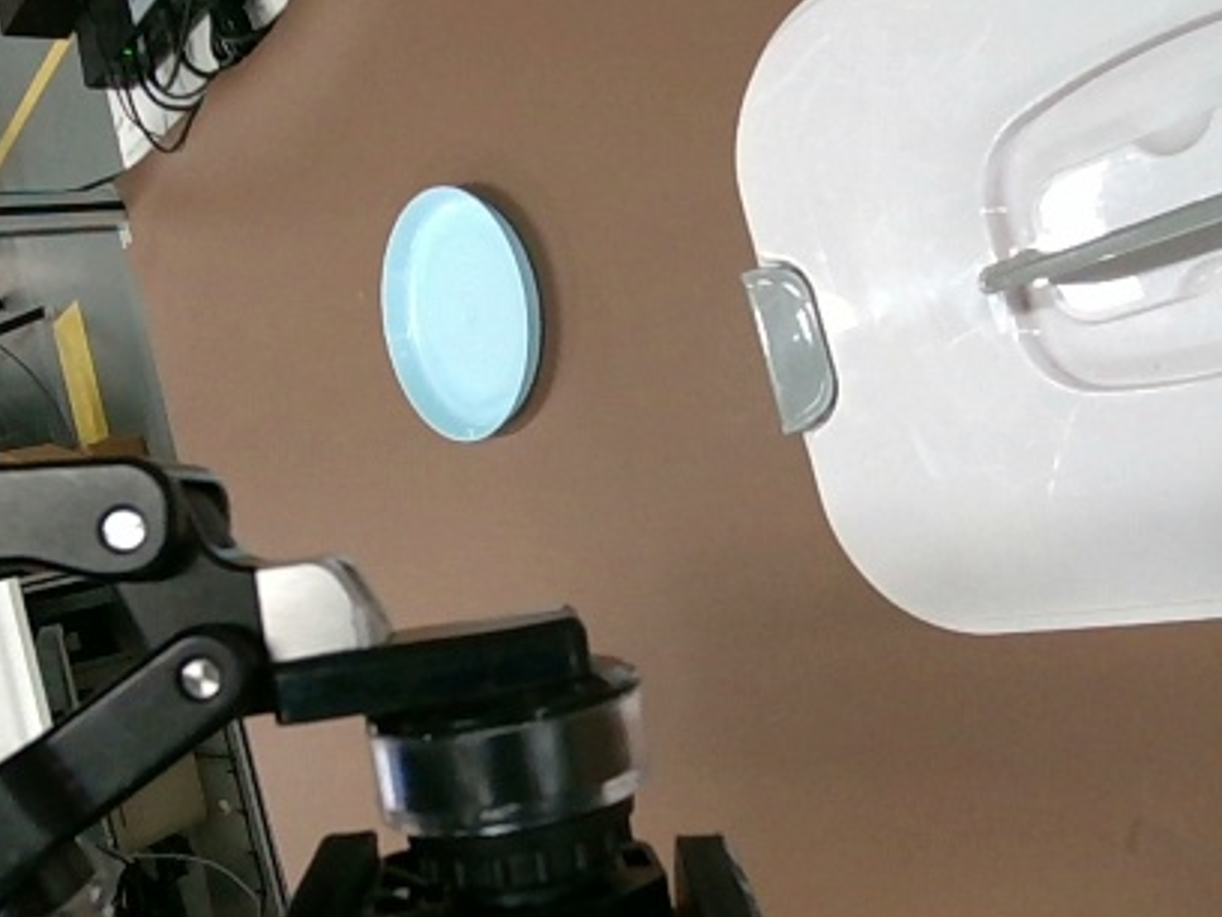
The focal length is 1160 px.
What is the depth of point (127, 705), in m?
0.138
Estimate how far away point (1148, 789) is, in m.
0.526
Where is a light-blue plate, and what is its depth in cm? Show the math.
Position in the image: (456, 283)
Endpoints: (461, 190), (461, 439)
Span in the image = 439 − 190 = 249 px
Real span ≈ 18.2 cm
Distance = focal length × real span ÷ span in the image = 1160 × 18.2 ÷ 249 = 84.8 cm
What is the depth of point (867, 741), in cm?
64.3
